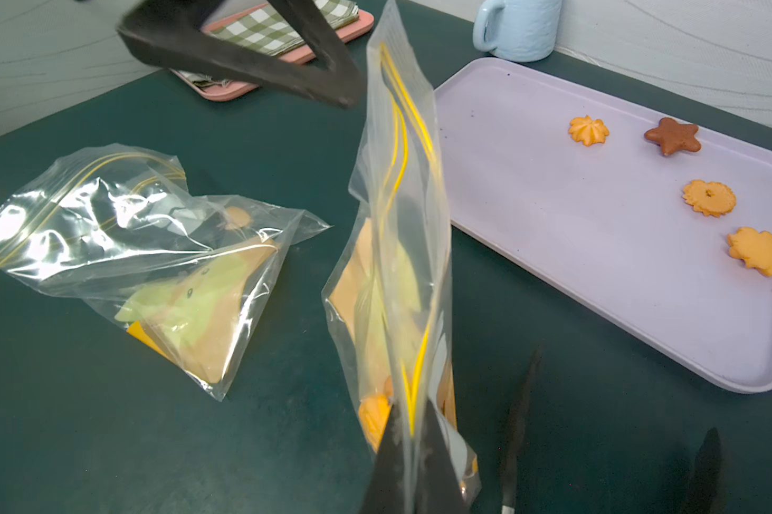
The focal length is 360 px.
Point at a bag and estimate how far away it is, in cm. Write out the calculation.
Location: (104, 234)
Edge pixels: (42, 174), (263, 306)
Size in pixels = √((263 - 42)² + (306 - 174)²) = 257 px
True size ≈ 19.3 cm
Depth = focal length · true size / size in pixels = 360 · 19.3 / 257 = 27.0 cm
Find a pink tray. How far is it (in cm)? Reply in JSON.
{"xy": [206, 94], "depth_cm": 47.9}
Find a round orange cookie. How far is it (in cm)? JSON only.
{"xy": [713, 199], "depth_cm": 34.1}
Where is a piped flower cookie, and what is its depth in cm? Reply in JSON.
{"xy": [765, 254], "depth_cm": 29.5}
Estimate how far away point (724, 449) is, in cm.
22.1
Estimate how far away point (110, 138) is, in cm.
44.4
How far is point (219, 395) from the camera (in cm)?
25.0
